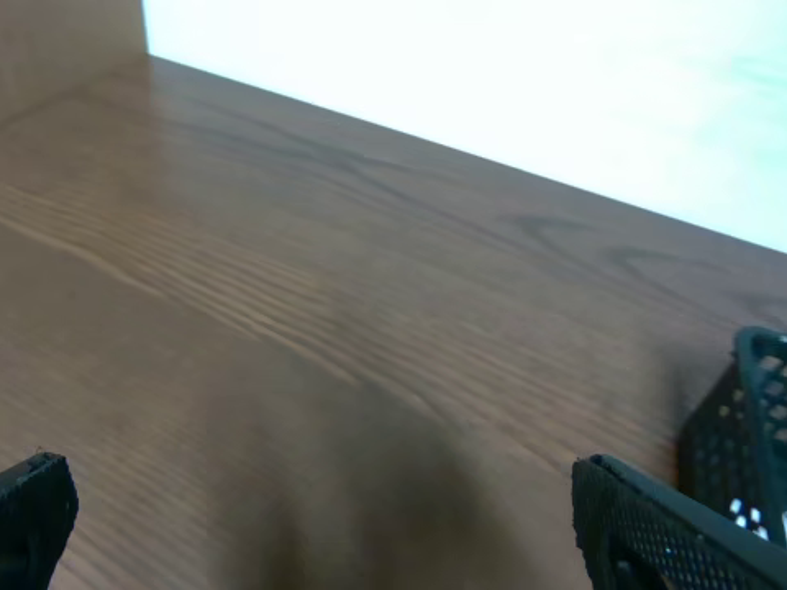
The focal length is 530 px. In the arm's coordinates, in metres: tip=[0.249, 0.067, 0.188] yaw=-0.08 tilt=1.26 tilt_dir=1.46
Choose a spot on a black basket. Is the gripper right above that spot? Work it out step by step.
Black basket: pixel (758, 436)
Spot straight below the gripper: below the picture
Gap right in the picture ≈ 0.236 m
Gap up in the picture ≈ 0.096 m
Picture right, in the arm's axes = (cos(yaw), sin(yaw)) = (cos(-0.08), sin(-0.08)) = (0.997, -0.080)
Picture up, in the arm's axes = (-sin(yaw), cos(yaw)) = (0.080, 0.997)
Move = gap right * picture right + gap up * picture up = 0.236 * (0.997, -0.080) + 0.096 * (0.080, 0.997) = (0.243, 0.077) m
New position = tip + move = (0.249, 0.067) + (0.243, 0.077) = (0.492, 0.144) m
Length of the move = sqrt(0.243^2 + 0.077^2) = 0.255 m
Lined up (within 0.02 m)? 0.255 >= 0.02, so no
